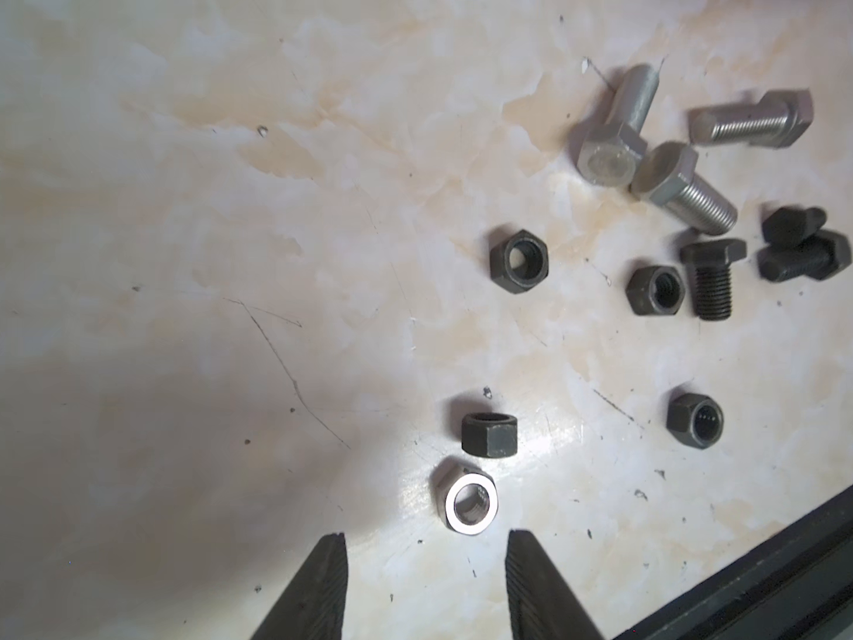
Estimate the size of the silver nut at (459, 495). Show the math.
True size ≈ 2.5 cm
Edges: (438, 481), (493, 518)
Size in pixels = √((493 − 438)² + (518 − 481)²) = 66 px
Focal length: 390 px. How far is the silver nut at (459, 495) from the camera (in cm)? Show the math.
Depth = focal length × true size / size in pixels = 390 × 2.5 / 66 = 14.8 cm
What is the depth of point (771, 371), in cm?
20.6
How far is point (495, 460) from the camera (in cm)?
16.3
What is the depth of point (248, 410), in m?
0.14
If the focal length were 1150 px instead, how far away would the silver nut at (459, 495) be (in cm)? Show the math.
Depth = focal length × true size / size in pixels = 1150 × 2.5 / 66 = 43.6 cm
